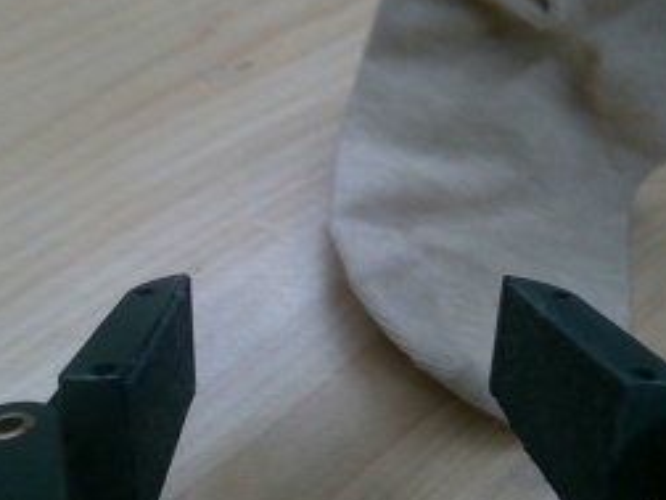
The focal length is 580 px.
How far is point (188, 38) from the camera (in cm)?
19.2
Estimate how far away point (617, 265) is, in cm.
13.9
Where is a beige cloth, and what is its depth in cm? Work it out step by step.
Pixel: (482, 130)
Edges: (382, 9), (642, 176)
Span in the image = √((642 - 382)² + (176 - 9)²) = 309 px
Real span ≈ 7.9 cm
Depth = focal length × real span / span in the image = 580 × 7.9 / 309 = 14.8 cm
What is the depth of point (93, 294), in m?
0.144
